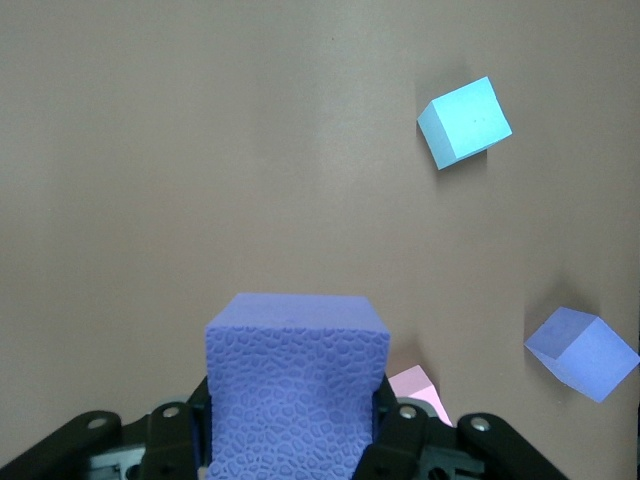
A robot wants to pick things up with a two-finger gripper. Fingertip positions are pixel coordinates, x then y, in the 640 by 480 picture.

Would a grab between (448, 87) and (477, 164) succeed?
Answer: Yes

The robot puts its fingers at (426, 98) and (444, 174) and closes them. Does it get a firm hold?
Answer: Yes

